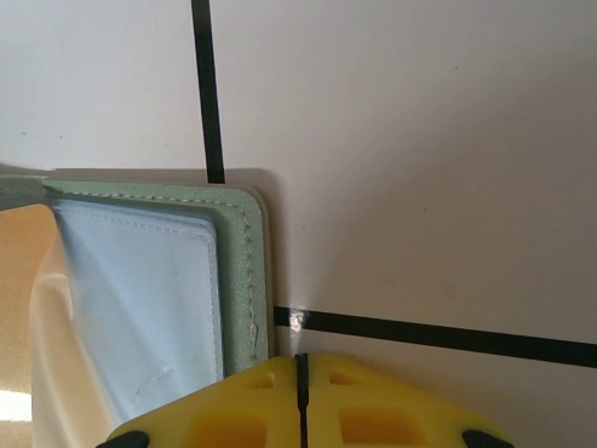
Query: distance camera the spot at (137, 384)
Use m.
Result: 0.113
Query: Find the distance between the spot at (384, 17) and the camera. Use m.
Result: 0.074
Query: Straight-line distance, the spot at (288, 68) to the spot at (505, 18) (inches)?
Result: 1.4
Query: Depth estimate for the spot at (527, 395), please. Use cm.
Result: 8.0
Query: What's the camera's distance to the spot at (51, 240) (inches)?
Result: 4.3
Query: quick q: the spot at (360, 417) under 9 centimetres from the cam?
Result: Yes
